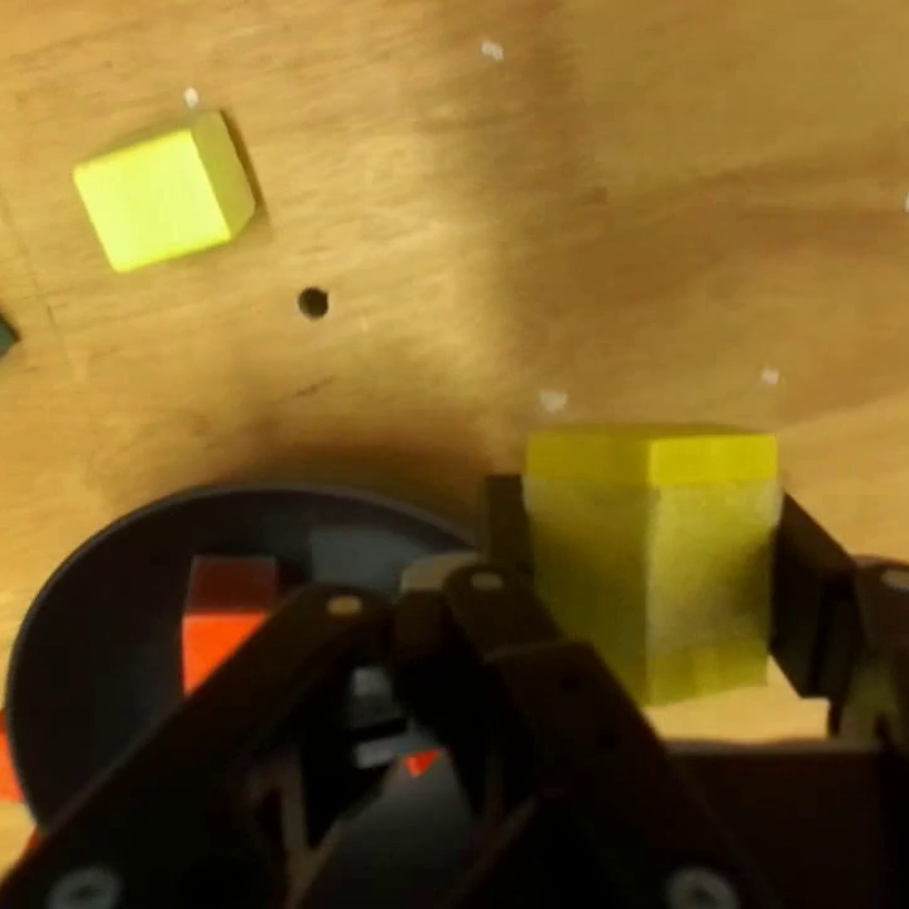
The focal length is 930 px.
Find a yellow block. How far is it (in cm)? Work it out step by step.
Location: (167, 197)
Endpoints: (94, 227), (242, 165)
Apparent span = sqrt((242 - 94)^2 + (227 - 165)^2) = 160 px
Actual span: about 4.2 cm
Distance from the camera = focal length * actual span / apparent span = 930 * 4.2 / 160 = 24.4 cm
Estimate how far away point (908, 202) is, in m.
0.249
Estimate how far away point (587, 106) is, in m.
0.247
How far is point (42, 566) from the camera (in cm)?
31.1
